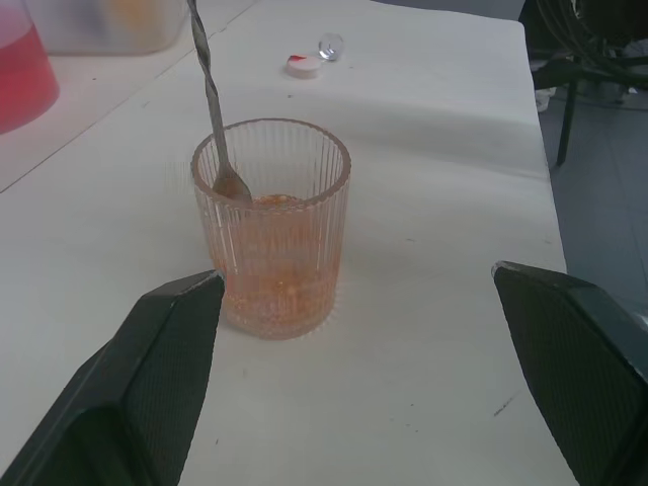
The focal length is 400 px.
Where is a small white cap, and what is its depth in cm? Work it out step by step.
Position in the image: (300, 66)
Edges: (286, 64), (320, 68)
Apparent size = sqrt((320 - 286)^2 + (68 - 64)^2) = 34 px
Real size ≈ 3.7 cm
Depth = focal length * real size / apparent size = 400 * 3.7 / 34 = 43.5 cm
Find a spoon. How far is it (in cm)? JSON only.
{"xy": [230, 186], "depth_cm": 18.1}
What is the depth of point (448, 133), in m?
0.37
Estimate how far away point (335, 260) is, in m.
0.20
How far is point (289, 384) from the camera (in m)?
0.20
